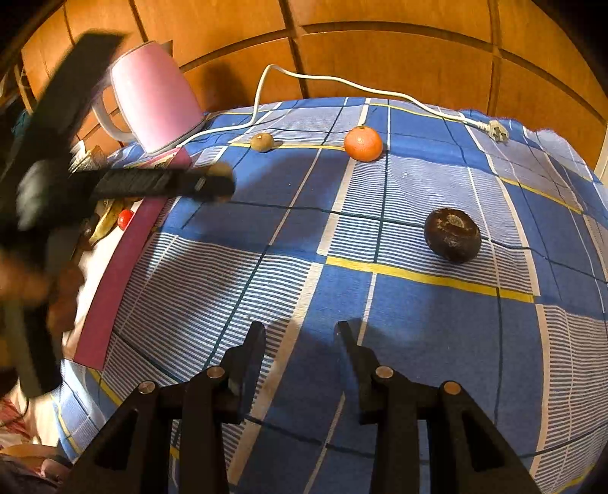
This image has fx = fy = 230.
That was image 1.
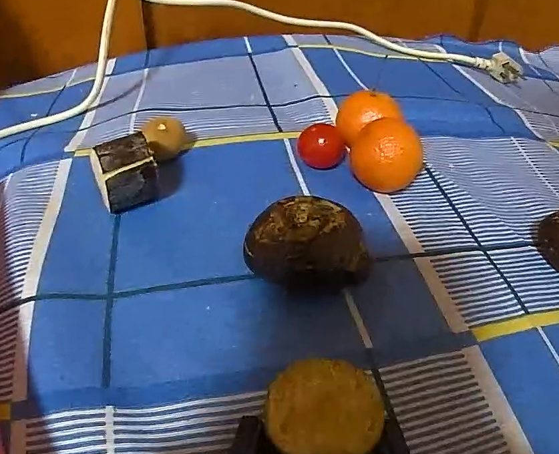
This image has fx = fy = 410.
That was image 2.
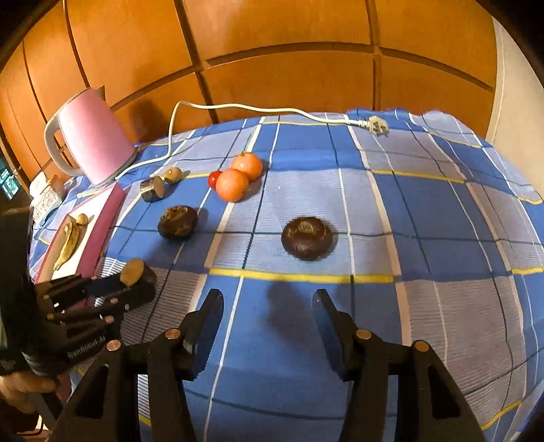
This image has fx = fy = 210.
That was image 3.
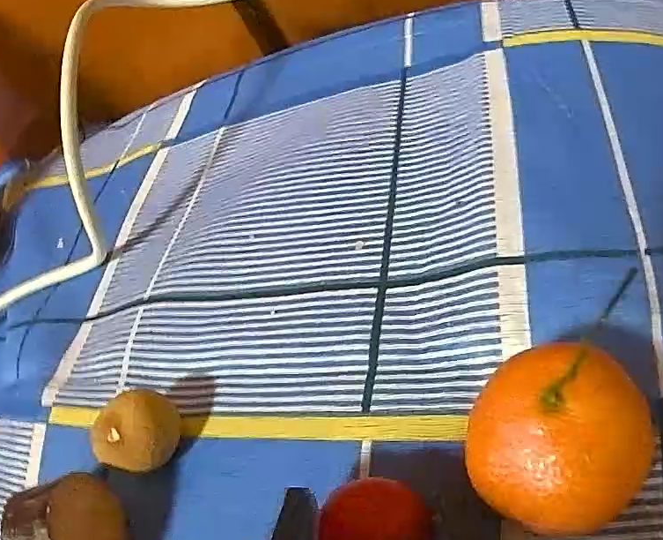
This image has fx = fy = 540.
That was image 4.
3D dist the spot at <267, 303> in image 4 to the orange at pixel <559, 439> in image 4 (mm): 110
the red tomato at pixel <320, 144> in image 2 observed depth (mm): 216
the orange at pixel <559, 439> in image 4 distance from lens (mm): 88
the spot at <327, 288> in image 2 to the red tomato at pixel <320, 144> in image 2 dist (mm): 87
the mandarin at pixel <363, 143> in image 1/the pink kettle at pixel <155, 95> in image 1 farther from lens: pink kettle
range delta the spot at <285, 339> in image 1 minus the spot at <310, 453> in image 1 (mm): 40
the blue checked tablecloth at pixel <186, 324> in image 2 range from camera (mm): 146
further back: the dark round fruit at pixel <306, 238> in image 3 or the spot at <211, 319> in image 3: dark round fruit at pixel <306, 238> in image 3
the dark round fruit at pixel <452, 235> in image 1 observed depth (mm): 126
